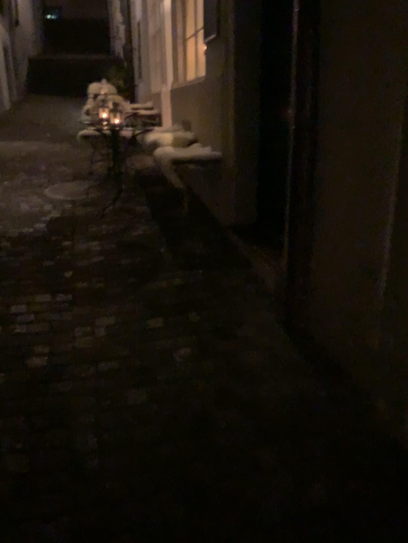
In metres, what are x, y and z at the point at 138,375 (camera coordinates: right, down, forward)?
(-0.29, 0.49, 2.03)

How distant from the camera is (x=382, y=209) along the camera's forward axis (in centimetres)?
156

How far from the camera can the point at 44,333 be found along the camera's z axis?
2344 mm

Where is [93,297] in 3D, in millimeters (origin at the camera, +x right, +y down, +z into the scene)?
(-648, 186, 2707)

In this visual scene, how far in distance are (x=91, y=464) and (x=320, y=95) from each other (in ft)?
5.53

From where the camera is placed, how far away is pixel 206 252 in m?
3.21

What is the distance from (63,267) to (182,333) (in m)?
1.19

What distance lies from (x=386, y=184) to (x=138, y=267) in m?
1.88

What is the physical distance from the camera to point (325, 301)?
2062 millimetres

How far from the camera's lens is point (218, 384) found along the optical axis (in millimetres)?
1963

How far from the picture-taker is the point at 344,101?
174 cm

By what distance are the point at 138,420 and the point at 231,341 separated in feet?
2.11

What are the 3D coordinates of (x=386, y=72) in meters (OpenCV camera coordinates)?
(0.59, -0.62, 1.48)

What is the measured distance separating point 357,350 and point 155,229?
7.26 ft

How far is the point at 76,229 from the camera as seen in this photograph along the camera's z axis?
3797 millimetres

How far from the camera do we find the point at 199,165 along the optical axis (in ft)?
12.9

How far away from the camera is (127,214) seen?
4102 millimetres
